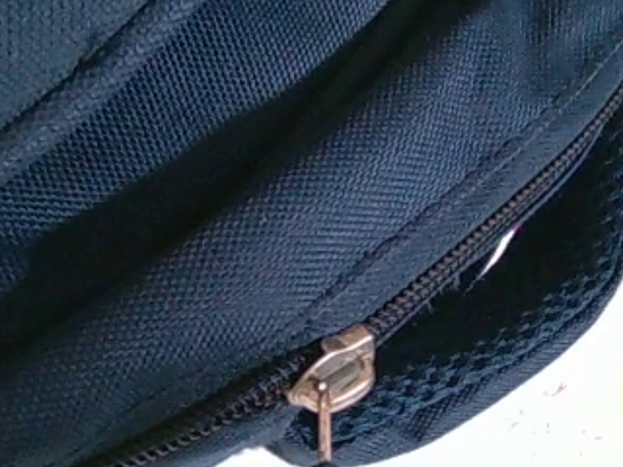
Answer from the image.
- Report the depth value at the spot at pixel <28, 368>.
A) 0.04 meters B) 0.02 meters C) 0.09 meters
- C)
- Camera-to-spot at pixel <193, 26> range?
A) 0.04 meters B) 0.09 meters C) 0.02 meters D) 0.06 meters
- B)
- From the camera, how far is the spot at pixel <477, 166>?
A) 0.33 meters B) 0.11 meters C) 0.19 meters
- B)
- What is the distance between the camera and the spot at pixel <63, 341>?
A) 0.14 meters B) 0.09 meters C) 0.03 meters D) 0.05 meters
- B)
- I need the actual distance from the spot at pixel <63, 341> to the spot at pixel <193, 26>, not the on-screen one.
A) 0.08 meters B) 0.04 meters
- B)
- Compute the norm of the vector from the spot at pixel <28, 368> to the spot at pixel <156, 156>.
A) 0.03 meters B) 0.09 meters C) 0.17 meters D) 0.05 meters
- A)
- What's the distance from my viewpoint to the spot at pixel <326, 345>?
A) 0.06 meters B) 0.04 meters C) 0.02 meters D) 0.10 meters
- D)
- What's the z-distance of the spot at pixel <207, 226> from the camera?
A) 0.09 meters B) 0.04 meters C) 0.02 meters
- A)
